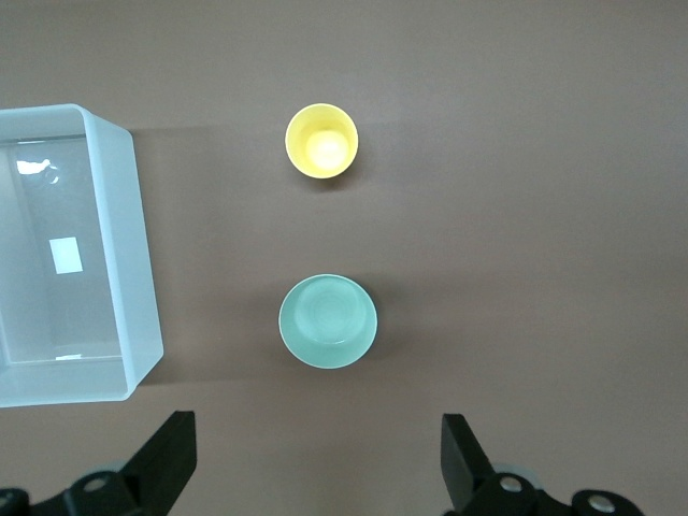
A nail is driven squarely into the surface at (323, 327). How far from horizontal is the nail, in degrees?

88

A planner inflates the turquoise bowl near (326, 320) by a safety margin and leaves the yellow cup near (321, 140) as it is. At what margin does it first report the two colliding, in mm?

122

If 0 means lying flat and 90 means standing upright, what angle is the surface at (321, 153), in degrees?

1

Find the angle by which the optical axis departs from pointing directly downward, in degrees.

9

